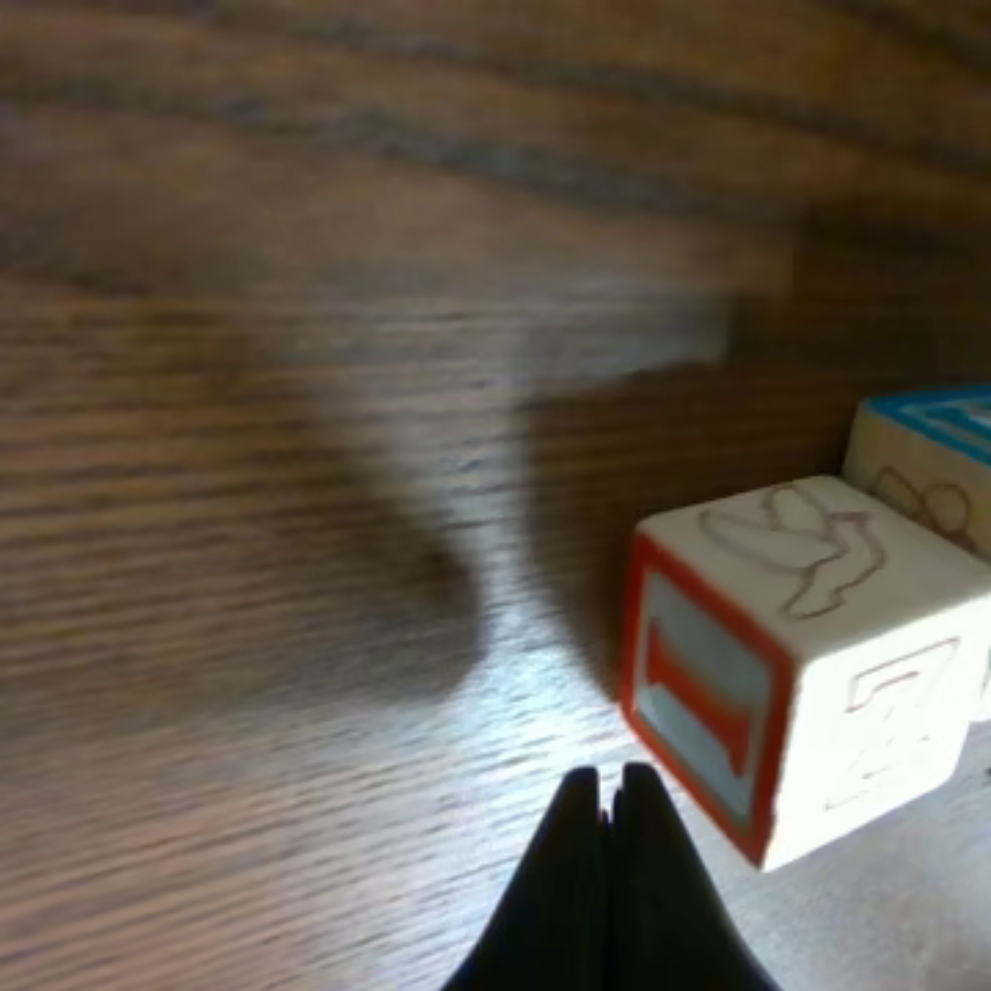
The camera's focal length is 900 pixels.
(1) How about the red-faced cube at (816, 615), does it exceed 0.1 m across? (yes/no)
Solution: no
